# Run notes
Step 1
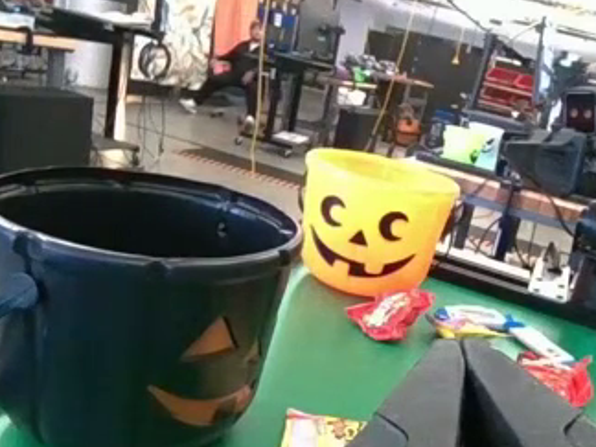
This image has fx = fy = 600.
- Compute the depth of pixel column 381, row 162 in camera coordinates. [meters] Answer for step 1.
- 0.755 m
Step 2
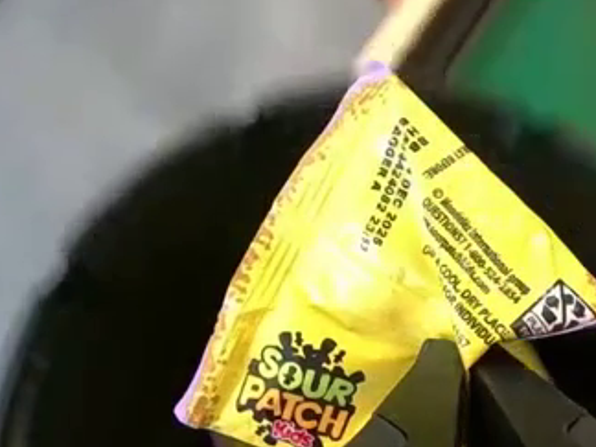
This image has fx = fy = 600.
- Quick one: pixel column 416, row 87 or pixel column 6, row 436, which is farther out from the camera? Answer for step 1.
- pixel column 416, row 87
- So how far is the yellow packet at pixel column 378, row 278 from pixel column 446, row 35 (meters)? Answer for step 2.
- 0.221 m
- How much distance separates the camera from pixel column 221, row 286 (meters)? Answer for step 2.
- 0.200 m
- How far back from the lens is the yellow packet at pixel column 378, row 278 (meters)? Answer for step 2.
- 0.106 m
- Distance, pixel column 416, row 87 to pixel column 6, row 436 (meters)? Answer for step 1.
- 4.508 m
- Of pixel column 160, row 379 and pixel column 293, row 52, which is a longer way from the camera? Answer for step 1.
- pixel column 293, row 52
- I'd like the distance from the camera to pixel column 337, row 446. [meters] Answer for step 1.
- 0.378 m
